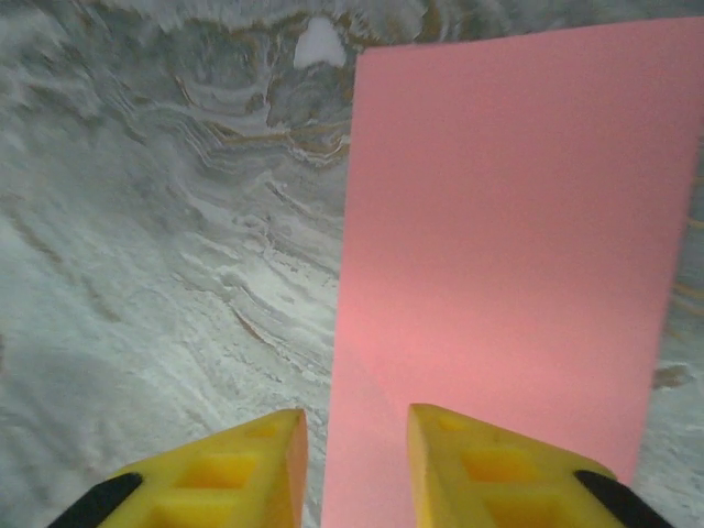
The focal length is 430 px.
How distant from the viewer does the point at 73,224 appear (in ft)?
0.74

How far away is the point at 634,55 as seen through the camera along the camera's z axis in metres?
0.11

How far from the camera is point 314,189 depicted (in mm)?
160

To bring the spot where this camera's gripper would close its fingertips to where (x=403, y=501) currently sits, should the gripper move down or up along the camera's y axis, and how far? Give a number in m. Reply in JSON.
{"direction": "down", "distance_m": 0.051}

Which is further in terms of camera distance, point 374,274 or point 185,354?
point 185,354

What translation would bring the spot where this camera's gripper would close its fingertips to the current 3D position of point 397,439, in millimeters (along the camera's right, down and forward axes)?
(15, 28, 61)

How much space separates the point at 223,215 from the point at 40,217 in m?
0.14

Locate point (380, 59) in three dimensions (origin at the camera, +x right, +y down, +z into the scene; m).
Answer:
(0.009, -0.069, 0.144)

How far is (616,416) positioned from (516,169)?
0.254 ft

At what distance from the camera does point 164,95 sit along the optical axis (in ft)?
0.62

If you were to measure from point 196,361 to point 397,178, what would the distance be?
12.4 centimetres

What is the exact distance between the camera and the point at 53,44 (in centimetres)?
22.0

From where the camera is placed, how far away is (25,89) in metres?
0.23

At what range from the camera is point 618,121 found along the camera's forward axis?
11.6cm

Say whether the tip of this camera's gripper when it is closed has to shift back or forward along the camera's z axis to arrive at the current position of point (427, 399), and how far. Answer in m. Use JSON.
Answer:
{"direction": "forward", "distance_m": 0.055}

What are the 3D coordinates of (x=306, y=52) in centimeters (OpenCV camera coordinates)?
(-1.7, -7.8, 15.6)

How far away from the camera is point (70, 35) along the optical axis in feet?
0.70

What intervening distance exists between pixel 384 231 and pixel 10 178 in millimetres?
237

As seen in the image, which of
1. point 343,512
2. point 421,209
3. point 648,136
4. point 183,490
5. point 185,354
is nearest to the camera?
point 183,490

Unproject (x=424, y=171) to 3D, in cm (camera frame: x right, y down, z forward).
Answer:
(2.3, -3.1, 14.1)

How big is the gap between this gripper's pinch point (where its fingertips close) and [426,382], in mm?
59

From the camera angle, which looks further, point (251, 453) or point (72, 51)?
point (72, 51)

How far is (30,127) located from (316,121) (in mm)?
185

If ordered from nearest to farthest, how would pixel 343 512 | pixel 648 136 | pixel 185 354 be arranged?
pixel 648 136
pixel 343 512
pixel 185 354

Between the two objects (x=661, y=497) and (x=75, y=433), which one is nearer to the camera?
(x=661, y=497)

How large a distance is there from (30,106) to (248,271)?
171 mm

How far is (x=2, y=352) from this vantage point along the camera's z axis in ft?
0.89
